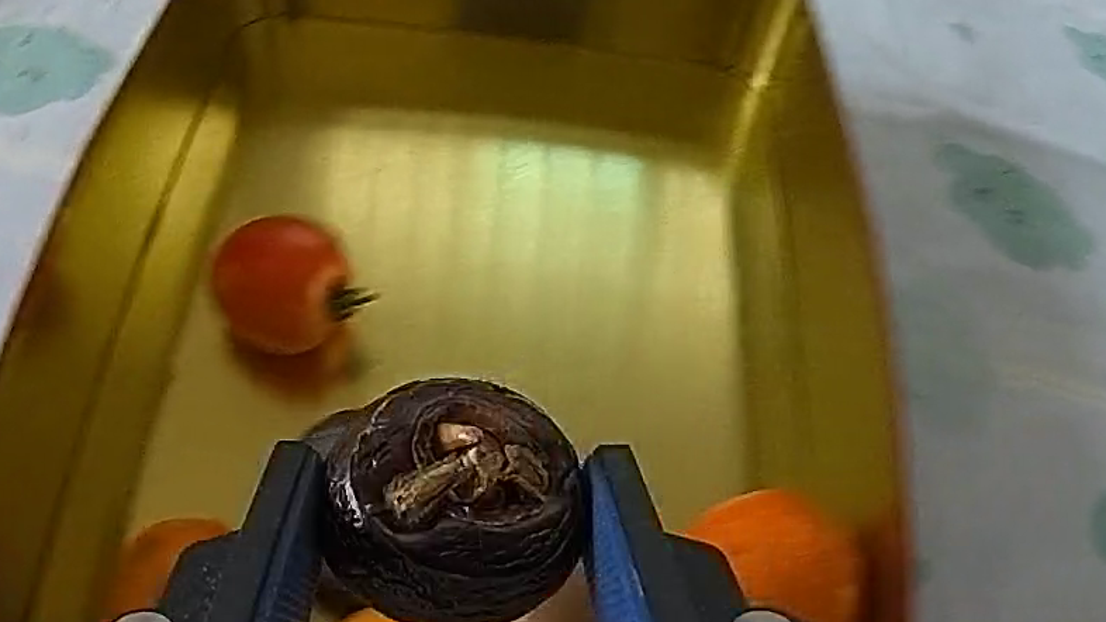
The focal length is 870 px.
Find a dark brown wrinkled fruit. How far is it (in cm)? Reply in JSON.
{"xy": [455, 531], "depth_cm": 10.3}
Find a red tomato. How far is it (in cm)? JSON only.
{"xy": [282, 280], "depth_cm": 18.9}
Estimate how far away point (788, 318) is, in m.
0.214
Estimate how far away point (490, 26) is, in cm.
26.4
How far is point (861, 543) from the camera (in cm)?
15.0
